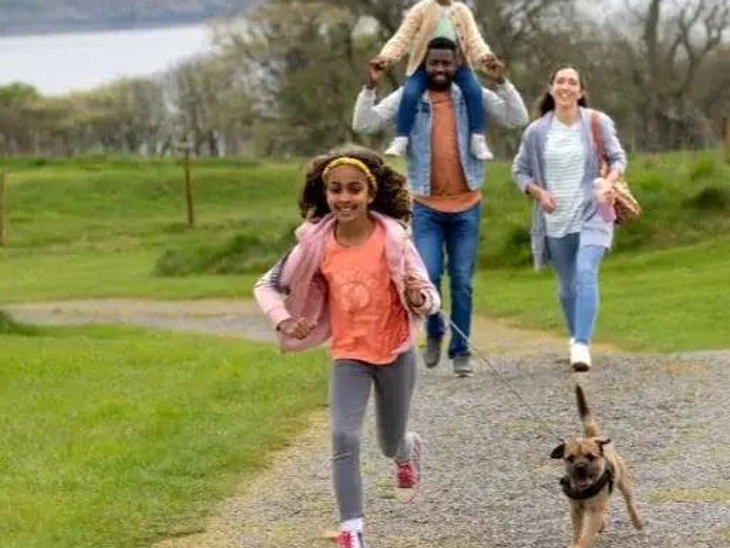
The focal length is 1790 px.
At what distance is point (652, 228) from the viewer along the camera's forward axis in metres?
25.3

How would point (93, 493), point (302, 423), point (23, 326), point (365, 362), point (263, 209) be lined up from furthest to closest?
point (263, 209), point (23, 326), point (302, 423), point (93, 493), point (365, 362)

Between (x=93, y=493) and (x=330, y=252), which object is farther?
(x=93, y=493)

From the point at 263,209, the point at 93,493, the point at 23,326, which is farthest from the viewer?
the point at 263,209

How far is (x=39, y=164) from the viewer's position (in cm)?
5960

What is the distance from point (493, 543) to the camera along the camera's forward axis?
810 centimetres

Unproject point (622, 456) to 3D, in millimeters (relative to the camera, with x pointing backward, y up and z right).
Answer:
(-9888, -1007, 1423)

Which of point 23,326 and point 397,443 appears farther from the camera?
point 23,326

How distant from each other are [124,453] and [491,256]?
1526 centimetres

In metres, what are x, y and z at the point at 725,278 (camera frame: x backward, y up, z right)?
(-20.99, -0.06, 4.25)

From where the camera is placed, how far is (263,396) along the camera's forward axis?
1284cm

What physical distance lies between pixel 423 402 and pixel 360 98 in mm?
2070

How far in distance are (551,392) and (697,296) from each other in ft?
24.6

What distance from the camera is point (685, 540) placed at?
7.79 m

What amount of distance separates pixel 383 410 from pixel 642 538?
128 cm

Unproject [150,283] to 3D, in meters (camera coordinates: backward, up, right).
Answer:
(-27.87, -0.15, -3.30)

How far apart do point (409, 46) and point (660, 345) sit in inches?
183

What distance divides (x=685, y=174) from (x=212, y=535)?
1955 centimetres

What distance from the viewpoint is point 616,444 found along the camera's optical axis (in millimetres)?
10231

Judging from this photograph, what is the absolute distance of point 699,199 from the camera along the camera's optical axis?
84.6ft

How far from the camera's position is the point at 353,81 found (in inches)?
2699

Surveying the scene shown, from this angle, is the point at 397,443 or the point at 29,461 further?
the point at 29,461

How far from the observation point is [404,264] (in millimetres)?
7749
